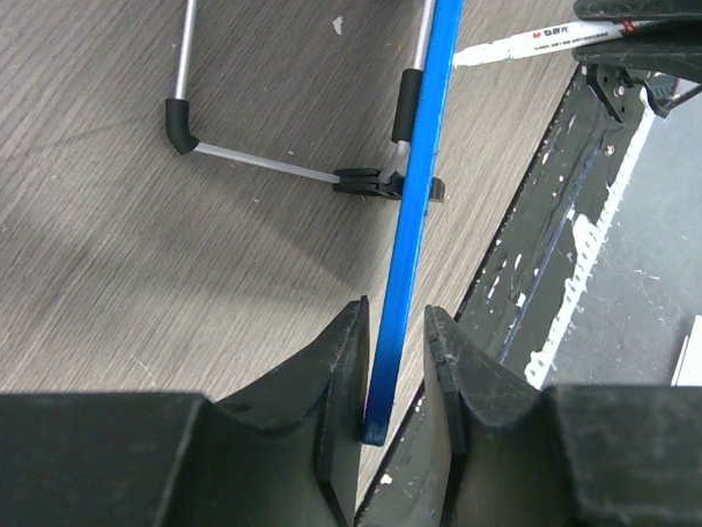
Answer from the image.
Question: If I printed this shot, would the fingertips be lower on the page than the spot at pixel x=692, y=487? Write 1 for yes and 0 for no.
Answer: 0.

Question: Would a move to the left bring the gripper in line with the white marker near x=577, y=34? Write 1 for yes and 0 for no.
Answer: 0

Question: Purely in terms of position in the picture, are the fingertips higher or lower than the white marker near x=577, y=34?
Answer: In the picture, the fingertips appear lower than the white marker near x=577, y=34.

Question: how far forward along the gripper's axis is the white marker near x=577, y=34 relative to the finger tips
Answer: 12.7 centimetres ahead.

